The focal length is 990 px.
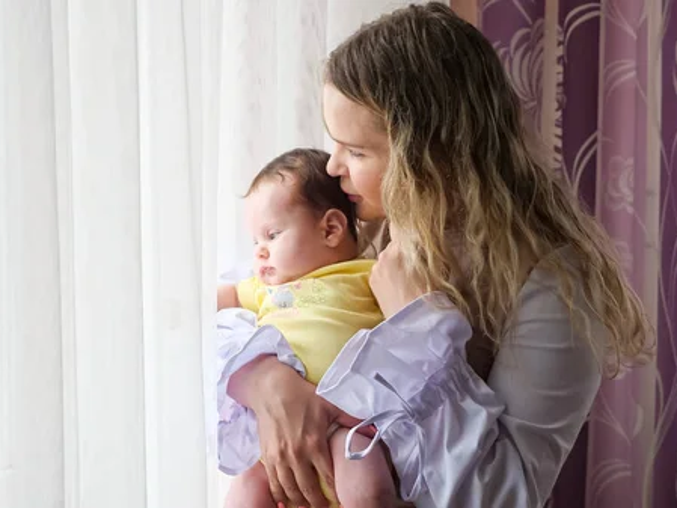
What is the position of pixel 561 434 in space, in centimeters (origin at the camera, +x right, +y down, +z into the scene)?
(27, 21, 117)

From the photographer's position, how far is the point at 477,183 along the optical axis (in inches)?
46.6

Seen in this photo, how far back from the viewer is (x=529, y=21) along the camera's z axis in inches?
72.6

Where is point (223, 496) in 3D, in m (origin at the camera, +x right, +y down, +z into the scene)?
(-0.15, 0.32, 1.31)

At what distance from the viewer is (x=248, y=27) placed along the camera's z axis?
4.21ft

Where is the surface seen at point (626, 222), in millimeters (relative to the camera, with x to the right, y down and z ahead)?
(565, -62, 1935)

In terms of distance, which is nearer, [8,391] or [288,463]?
[8,391]

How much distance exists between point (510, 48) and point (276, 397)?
38.5 inches

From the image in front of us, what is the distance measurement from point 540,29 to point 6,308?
130 cm

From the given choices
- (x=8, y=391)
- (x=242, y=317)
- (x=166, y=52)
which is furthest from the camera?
(x=242, y=317)

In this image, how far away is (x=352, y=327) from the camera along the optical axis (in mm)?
1183

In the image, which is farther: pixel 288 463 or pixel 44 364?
pixel 288 463

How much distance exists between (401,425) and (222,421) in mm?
233

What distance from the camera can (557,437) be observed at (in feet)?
3.82

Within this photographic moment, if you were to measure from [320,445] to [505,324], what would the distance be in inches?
10.2

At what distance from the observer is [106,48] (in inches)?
37.3

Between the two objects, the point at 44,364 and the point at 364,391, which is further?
the point at 364,391

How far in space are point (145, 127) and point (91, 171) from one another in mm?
123

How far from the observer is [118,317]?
0.95m

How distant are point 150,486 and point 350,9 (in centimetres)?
75

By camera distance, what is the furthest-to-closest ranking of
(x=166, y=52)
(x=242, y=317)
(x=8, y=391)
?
(x=242, y=317) → (x=166, y=52) → (x=8, y=391)

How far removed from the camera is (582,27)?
1.88 metres

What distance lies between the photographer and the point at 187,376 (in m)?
1.04
